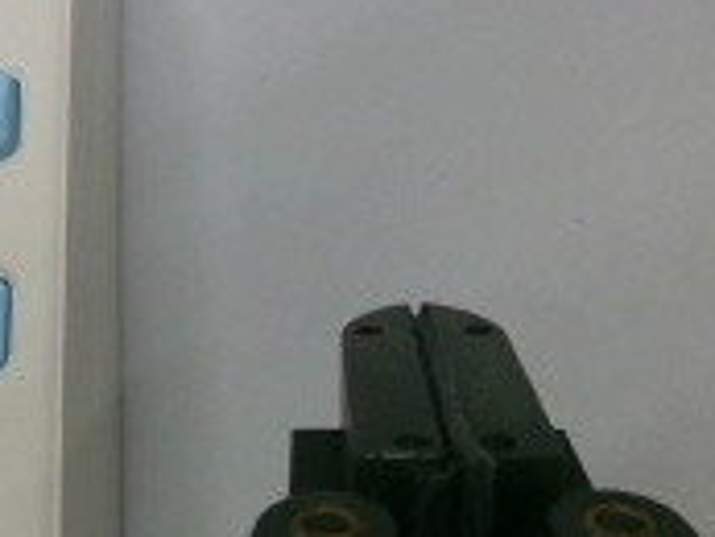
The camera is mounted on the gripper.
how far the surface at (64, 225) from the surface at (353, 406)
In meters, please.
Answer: Approximately 0.091 m.
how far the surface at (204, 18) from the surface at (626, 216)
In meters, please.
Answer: Approximately 0.105 m.
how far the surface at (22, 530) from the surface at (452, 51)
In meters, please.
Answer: Approximately 0.130 m.
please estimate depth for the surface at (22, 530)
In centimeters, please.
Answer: Approximately 14.1 cm.
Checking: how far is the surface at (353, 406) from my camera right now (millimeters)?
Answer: Approximately 90 mm.
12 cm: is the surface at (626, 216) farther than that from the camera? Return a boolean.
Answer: True
